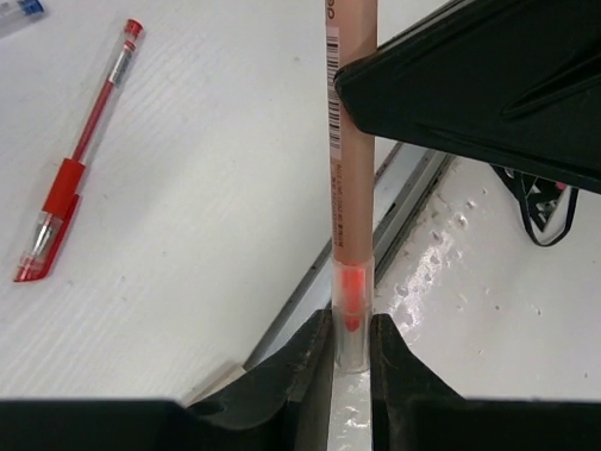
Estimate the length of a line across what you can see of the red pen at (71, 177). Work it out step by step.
Real size ≈ 14.5 cm
Endpoints: (29, 280), (137, 22)
Apparent size = √((137 − 29)² + (280 − 22)²) = 280 px
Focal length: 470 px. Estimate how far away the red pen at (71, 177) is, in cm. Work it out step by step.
Depth = focal length × real size / apparent size = 470 × 14.5 / 280 = 24.3 cm
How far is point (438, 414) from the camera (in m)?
0.03
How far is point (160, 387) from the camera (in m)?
0.27
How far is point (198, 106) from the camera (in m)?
0.27
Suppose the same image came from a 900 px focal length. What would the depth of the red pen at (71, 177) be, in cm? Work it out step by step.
Depth = focal length × real size / apparent size = 900 × 14.5 / 280 = 46.6 cm
